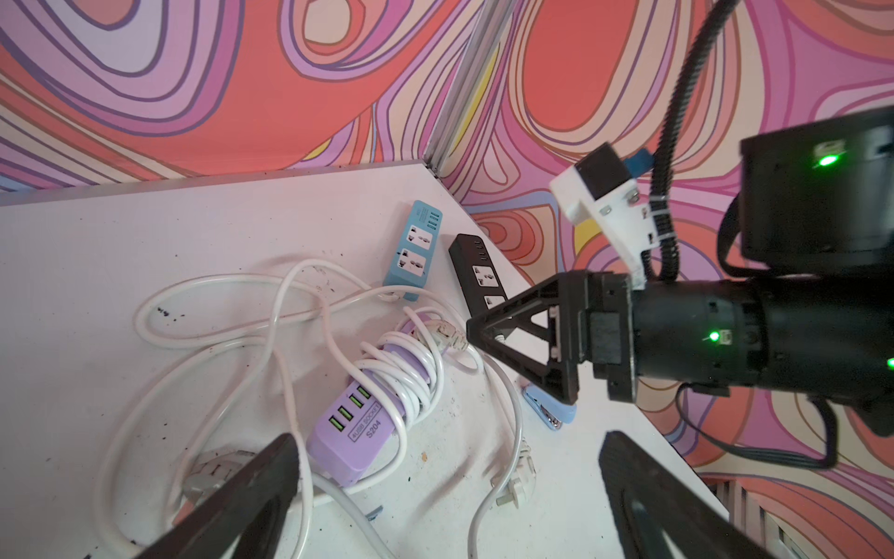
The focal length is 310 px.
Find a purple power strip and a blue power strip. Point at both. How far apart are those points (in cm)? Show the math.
Purple power strip: pixel (355, 426), depth ≈ 23.5 cm
Blue power strip: pixel (411, 264), depth ≈ 41.6 cm
Gap across the image ≈ 12.1 cm
Depth gap = 41.6 − 23.5 = 18.1 cm
Straight-line distance = √(gap across the image² + depth gap²) = √(12.1² + 18.1²) = 21.8 cm
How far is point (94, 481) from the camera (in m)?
0.201
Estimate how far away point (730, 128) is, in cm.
36.8
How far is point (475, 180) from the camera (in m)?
0.637
